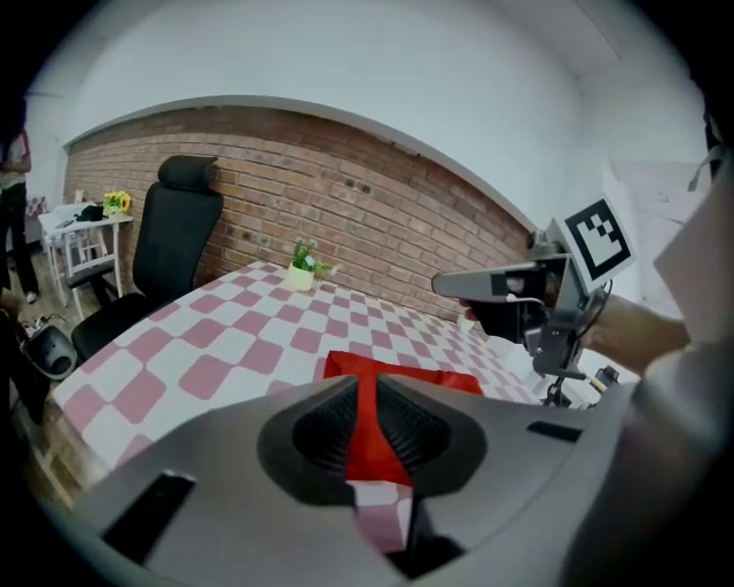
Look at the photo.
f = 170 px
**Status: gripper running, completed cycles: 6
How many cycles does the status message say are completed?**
6 cycles

**What's the depth of the small potted plant at (303, 263) in this frame? A rough figure will do.**
22 inches

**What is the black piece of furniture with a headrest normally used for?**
It is used for sitting, usually at a desk.

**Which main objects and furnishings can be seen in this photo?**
Table, checkered tablecloth, office chair, potted plant, red cloth, grippers

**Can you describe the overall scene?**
A gripper reaches over a table with a pink and white checkered cloth, where a red piece of fabric lies. A second gripper with a black and white marker is on the right. Behind them are a brick wall, a black office chair and a small plant in a pale pot.

